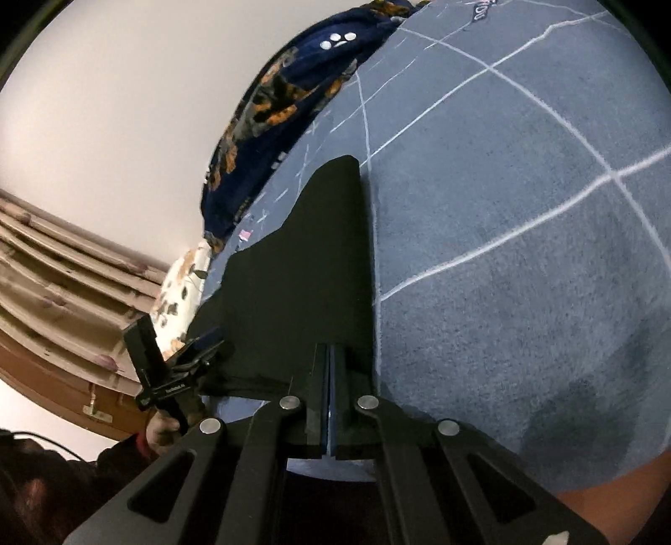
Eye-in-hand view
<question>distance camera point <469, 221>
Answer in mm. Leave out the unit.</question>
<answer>97</answer>
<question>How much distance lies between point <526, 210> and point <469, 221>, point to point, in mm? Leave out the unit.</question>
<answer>27</answer>
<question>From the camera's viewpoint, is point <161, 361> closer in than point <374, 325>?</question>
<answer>no</answer>
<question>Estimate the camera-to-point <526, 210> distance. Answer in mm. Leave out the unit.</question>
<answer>74</answer>
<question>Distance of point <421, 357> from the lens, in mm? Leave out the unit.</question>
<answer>98</answer>
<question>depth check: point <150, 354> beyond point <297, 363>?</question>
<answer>yes</answer>
